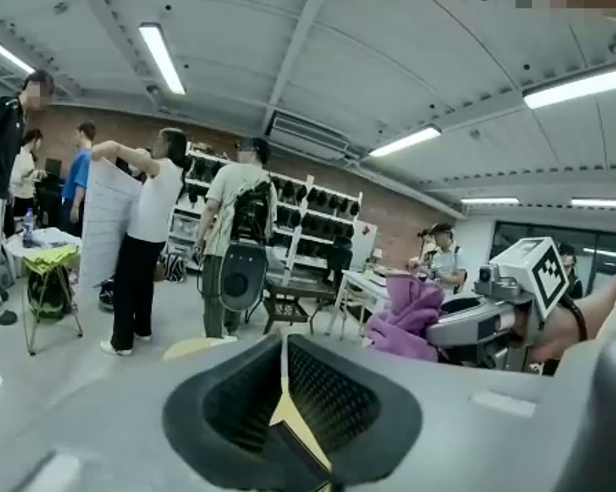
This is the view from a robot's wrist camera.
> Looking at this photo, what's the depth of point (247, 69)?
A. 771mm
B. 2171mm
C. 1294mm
B. 2171mm
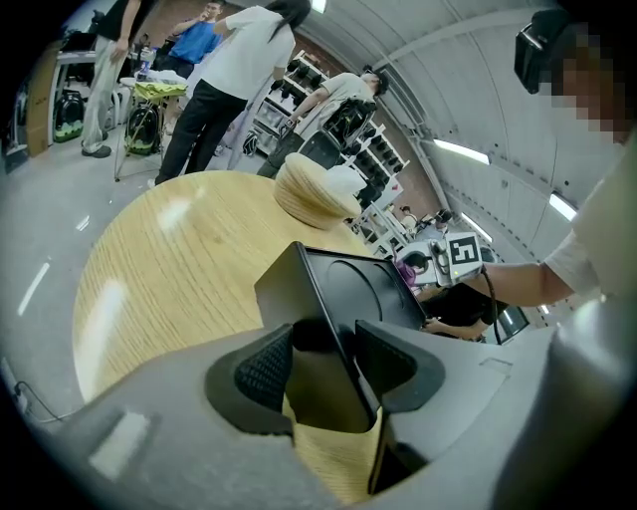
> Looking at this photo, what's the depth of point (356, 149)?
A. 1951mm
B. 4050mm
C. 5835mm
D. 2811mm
D. 2811mm
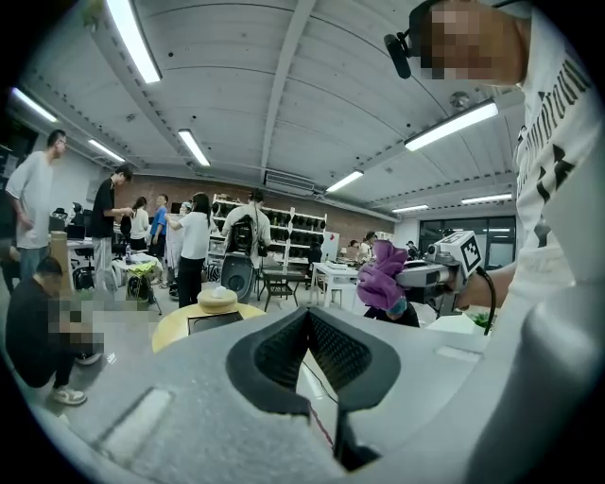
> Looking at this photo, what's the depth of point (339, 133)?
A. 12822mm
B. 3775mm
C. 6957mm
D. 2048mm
D. 2048mm
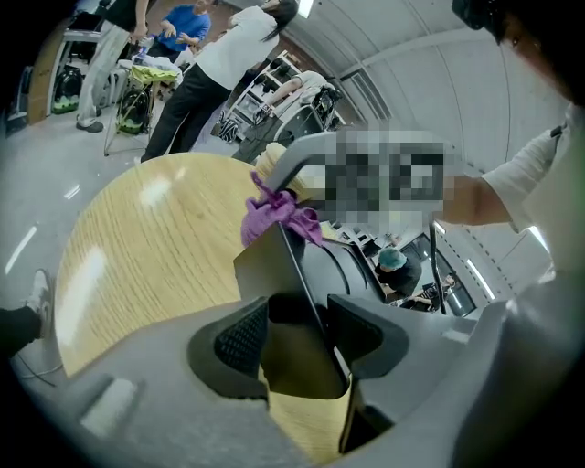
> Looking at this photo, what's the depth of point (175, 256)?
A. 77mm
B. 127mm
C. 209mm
B. 127mm
